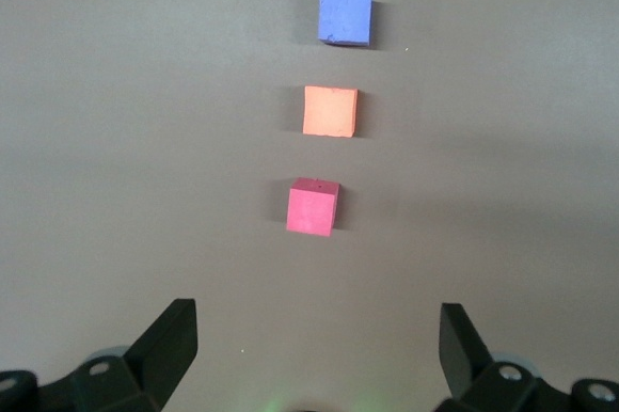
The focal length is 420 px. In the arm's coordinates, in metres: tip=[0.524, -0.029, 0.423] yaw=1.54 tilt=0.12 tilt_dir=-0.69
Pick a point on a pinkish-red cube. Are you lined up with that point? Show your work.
Pinkish-red cube: pixel (312, 207)
Spot straight below the gripper: (359, 159)
Offset right in the picture ≈ -0.060 m
Offset up in the picture ≈ -0.055 m
Picture right, in the arm's axes = (cos(yaw), sin(yaw)) = (cos(1.54), sin(1.54)) = (0.031, 1.000)
Picture up, in the arm's axes = (-sin(yaw), cos(yaw)) = (-1.000, 0.031)
Move = offset right · picture right + offset up · picture up = -0.060 · (0.031, 1.000) + (-0.055) · (-1.000, 0.031) = (0.053, -0.062) m
New position = tip + move = (0.524, -0.029) + (0.053, -0.062) = (0.577, -0.091) m
Length of the move = √(0.053² + (-0.062)²) = 0.082 m
Lined up (within 0.02 m)? 0.082 ≥ 0.02, so no
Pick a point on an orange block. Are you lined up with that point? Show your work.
Orange block: pixel (330, 111)
Spot straight below the gripper: (359, 159)
Offset right in the picture ≈ -0.032 m
Offset up in the picture ≈ 0.070 m
Picture right, in the arm's axes = (cos(yaw), sin(yaw)) = (cos(1.54), sin(1.54)) = (0.031, 1.000)
Picture up, in the arm's axes = (-sin(yaw), cos(yaw)) = (-1.000, 0.031)
Move = offset right · picture right + offset up · picture up = -0.032 · (0.031, 1.000) + 0.070 · (-1.000, 0.031) = (-0.071, -0.030) m
New position = tip + move = (0.524, -0.029) + (-0.071, -0.030) = (0.453, -0.059) m
Length of the move = √((-0.071)² + (-0.030)²) = 0.077 m
Lined up (within 0.02 m)? 0.077 ≥ 0.02, so no
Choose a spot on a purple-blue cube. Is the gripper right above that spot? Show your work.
Purple-blue cube: pixel (345, 15)
Spot straight below the gripper: (359, 159)
Offset right in the picture ≈ -0.011 m
Offset up in the picture ≈ 0.183 m
Picture right, in the arm's axes = (cos(yaw), sin(yaw)) = (cos(1.54), sin(1.54)) = (0.031, 1.000)
Picture up, in the arm's axes = (-sin(yaw), cos(yaw)) = (-1.000, 0.031)
Move = offset right · picture right + offset up · picture up = -0.011 · (0.031, 1.000) + 0.183 · (-1.000, 0.031) = (-0.183, -0.005) m
New position = tip + move = (0.524, -0.029) + (-0.183, -0.005) = (0.341, -0.034) m
Length of the move = √((-0.183)² + (-0.005)²) = 0.183 m
Lined up (within 0.02 m)? 0.183 ≥ 0.02, so no
